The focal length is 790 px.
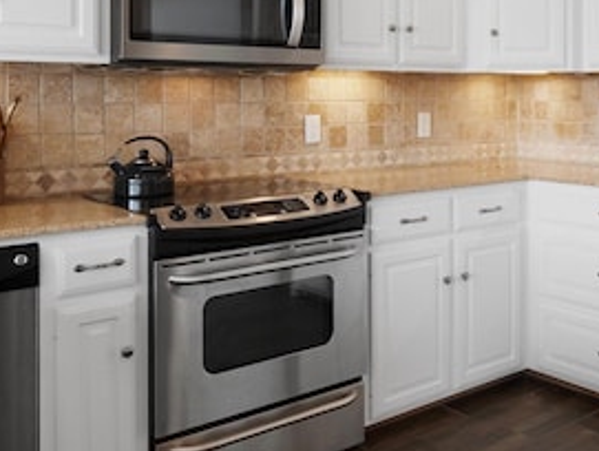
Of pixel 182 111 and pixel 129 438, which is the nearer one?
pixel 129 438

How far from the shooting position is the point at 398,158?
153 inches

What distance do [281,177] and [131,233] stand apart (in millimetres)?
1072

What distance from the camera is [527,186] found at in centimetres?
349

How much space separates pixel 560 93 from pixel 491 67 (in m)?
0.70

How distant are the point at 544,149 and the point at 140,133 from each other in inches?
85.8

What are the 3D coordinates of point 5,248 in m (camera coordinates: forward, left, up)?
(2.34, 0.76, -0.05)

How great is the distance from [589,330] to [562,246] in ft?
1.21

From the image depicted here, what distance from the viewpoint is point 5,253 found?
2340 millimetres

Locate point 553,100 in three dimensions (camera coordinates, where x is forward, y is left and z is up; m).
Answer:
(4.08, -1.36, 0.66)

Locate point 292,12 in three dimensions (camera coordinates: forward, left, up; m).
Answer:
(2.92, 0.03, 0.79)

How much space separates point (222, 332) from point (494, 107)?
222cm

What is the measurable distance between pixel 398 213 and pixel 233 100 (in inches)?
33.2

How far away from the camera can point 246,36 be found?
289 centimetres

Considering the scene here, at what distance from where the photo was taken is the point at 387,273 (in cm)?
312

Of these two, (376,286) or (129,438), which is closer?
(129,438)

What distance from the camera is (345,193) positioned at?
9.71ft

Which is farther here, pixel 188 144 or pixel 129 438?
pixel 188 144

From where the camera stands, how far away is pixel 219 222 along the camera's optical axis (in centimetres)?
262

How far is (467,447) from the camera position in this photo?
3014 mm

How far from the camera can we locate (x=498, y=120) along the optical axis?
4.26m
